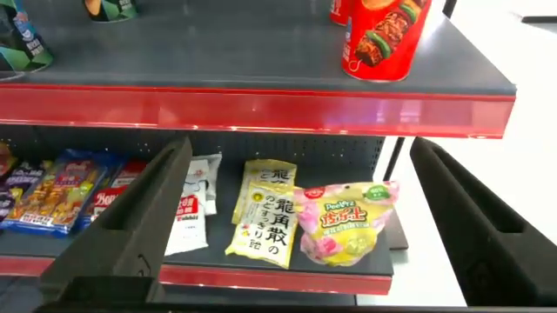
At what distance from the camera does the red can at pixel (382, 35) appear? Roughly is fine. Say it as you would aloud.
=> twenty-three centimetres
From this vantage point, how far off is the pink-green bag at pixel (349, 221)? Roughly is fine. Say it as you would aloud.
=> fifty-one centimetres
In this image, which is closer: the spot at (393, 297) or the spot at (271, 239)?
=> the spot at (271, 239)
What depth does the camera see the yellow packet at pixel (265, 213) at? Roughly is fine. Say it as you would aloud.
=> sixty-four centimetres
When you look at this photo, can you tell me which of the two, the spot at (375, 189) or the spot at (352, 84), is positioned farther away from the camera that took it?
=> the spot at (375, 189)
Depth estimate for the spot at (122, 265), please. Roughly is fine. Say it as you would aloud.
=> seven centimetres
